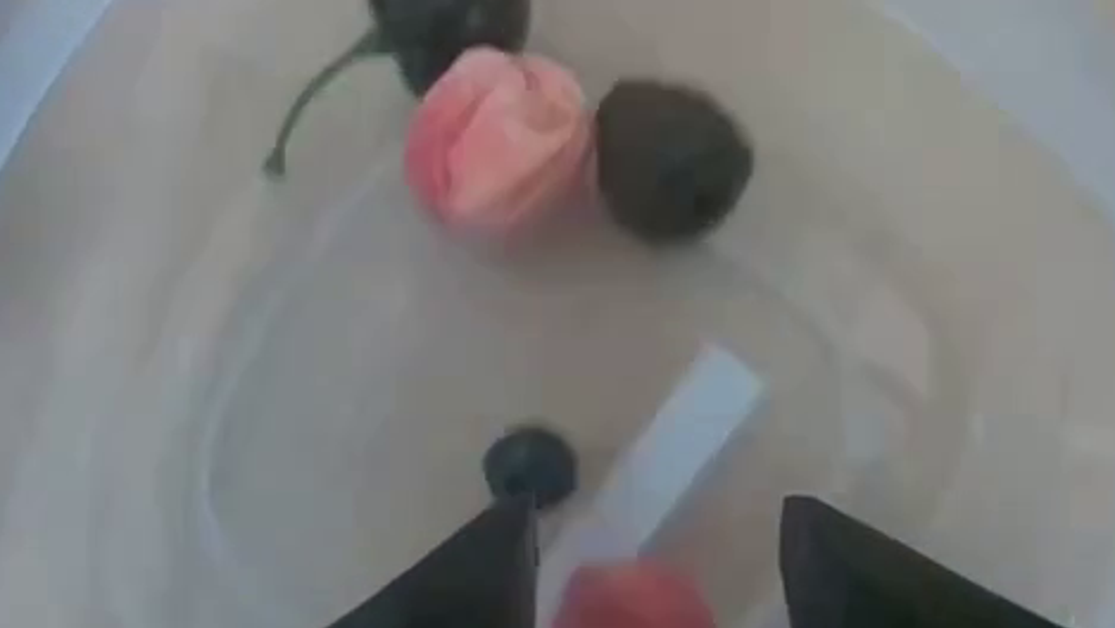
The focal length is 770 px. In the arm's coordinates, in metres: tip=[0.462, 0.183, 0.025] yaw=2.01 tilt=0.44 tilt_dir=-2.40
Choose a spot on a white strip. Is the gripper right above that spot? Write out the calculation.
White strip: at (666, 448)
Going straight down, the gripper lands at: (658, 537)
Error right in the picture ≈ 0.002 m
Error up in the picture ≈ 0.016 m
Picture right, in the arm's axes = (cos(yaw), sin(yaw)) = (cos(2.01), sin(2.01)) = (-0.425, 0.905)
Picture up, in the arm's axes = (-sin(yaw), cos(yaw)) = (-0.905, -0.425)
Move = error right × picture right + error up × picture up = 0.002 × (-0.425, 0.905) + 0.016 × (-0.905, -0.425) = (-0.015, -0.005) m
Target = tip + move = (0.462, 0.183) + (-0.015, -0.005) = (0.447, 0.178) m
Distance to move = √((-0.015)² + (-0.005)²) = 0.016 m
Lined up (within 0.02 m)? 0.016 < 0.02, so yes
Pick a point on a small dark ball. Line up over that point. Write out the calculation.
Small dark ball: at (528, 462)
Going straight down, the gripper lands at: (658, 537)
Error right in the picture ≈ -0.023 m
Error up in the picture ≈ 0.013 m
Picture right, in the arm's axes = (cos(yaw), sin(yaw)) = (cos(2.01), sin(2.01)) = (-0.425, 0.905)
Picture up, in the arm's axes = (-sin(yaw), cos(yaw)) = (-0.905, -0.425)
Move = error right × picture right + error up × picture up = -0.023 × (-0.425, 0.905) + 0.013 × (-0.905, -0.425) = (-0.002, -0.026) m
Target = tip + move = (0.462, 0.183) + (-0.002, -0.026) = (0.460, 0.157) m
Distance to move = √((-0.002)² + (-0.026)²) = 0.026 m
Lined up to begin with (within 0.02 m)? 0.026 ≥ 0.02, so no
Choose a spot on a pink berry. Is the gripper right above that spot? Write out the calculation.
Pink berry: at (502, 139)
Going straight down, the gripper lands at: (658, 537)
Error right in the picture ≈ -0.021 m
Error up in the picture ≈ 0.061 m
Picture right, in the arm's axes = (cos(yaw), sin(yaw)) = (cos(2.01), sin(2.01)) = (-0.425, 0.905)
Picture up, in the arm's axes = (-sin(yaw), cos(yaw)) = (-0.905, -0.425)
Move = error right × picture right + error up × picture up = -0.021 × (-0.425, 0.905) + 0.061 × (-0.905, -0.425) = (-0.046, -0.045) m
Target = tip + move = (0.462, 0.183) + (-0.046, -0.045) = (0.416, 0.138) m
Distance to move = √((-0.046)² + (-0.045)²) = 0.064 m
Lined up (within 0.02 m)? 0.064 ≥ 0.02, so no
